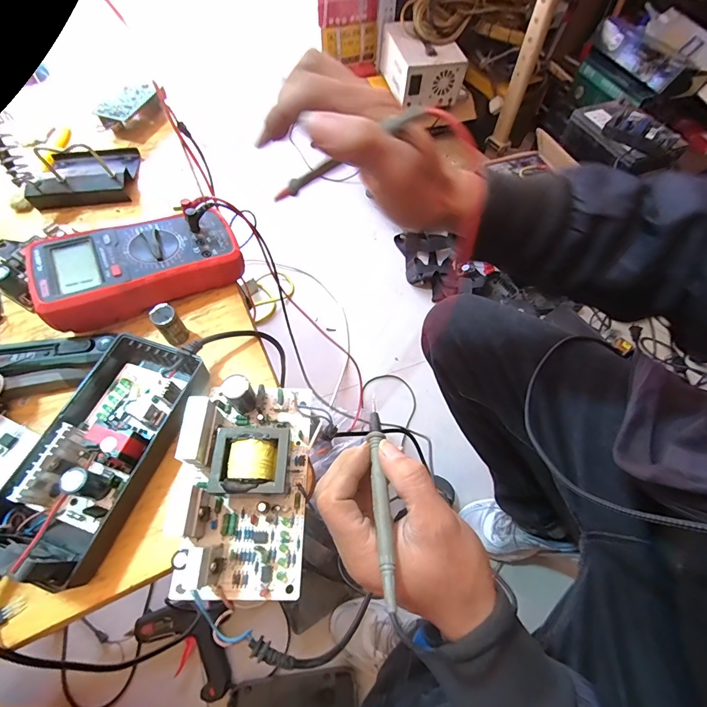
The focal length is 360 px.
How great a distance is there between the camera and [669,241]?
0.26 meters

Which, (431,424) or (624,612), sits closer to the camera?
(624,612)

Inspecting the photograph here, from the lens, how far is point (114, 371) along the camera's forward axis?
1.084 ft

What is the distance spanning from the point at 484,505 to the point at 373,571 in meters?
0.62

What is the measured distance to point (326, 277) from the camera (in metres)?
1.08

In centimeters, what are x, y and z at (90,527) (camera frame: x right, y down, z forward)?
(-19.3, 12.7, 26.8)

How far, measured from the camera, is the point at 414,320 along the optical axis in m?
1.01

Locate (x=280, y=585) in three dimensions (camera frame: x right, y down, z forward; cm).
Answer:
(-5.2, 16.4, 25.9)

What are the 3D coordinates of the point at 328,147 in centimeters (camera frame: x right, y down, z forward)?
(-1.4, -12.0, 21.2)

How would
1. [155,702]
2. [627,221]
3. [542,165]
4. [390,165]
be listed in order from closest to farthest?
1. [390,165]
2. [627,221]
3. [155,702]
4. [542,165]

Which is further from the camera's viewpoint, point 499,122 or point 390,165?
point 499,122

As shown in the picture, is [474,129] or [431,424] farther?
[474,129]

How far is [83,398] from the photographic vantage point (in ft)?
1.01

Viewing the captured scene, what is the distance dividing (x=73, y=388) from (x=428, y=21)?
1.33m

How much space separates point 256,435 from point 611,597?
351 millimetres

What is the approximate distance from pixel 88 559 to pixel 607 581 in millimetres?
438

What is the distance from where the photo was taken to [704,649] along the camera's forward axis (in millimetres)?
237

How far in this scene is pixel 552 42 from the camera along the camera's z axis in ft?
4.29

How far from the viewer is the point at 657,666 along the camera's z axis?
11.65 inches

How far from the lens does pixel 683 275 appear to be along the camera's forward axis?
26.3 centimetres

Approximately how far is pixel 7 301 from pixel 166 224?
18.1 cm

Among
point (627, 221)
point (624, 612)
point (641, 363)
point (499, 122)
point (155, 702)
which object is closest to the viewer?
point (627, 221)

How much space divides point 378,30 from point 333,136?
1.35 meters
